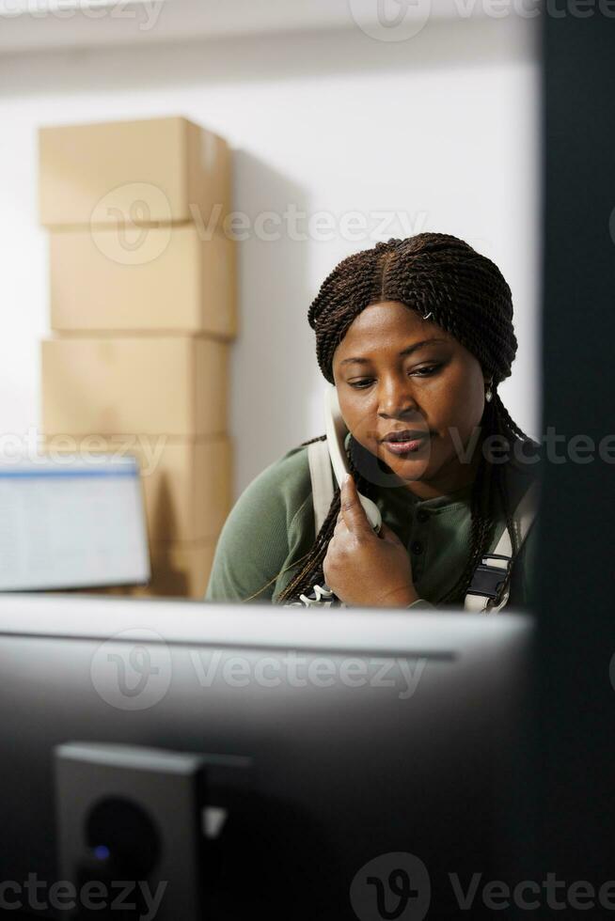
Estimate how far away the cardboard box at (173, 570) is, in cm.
283.0
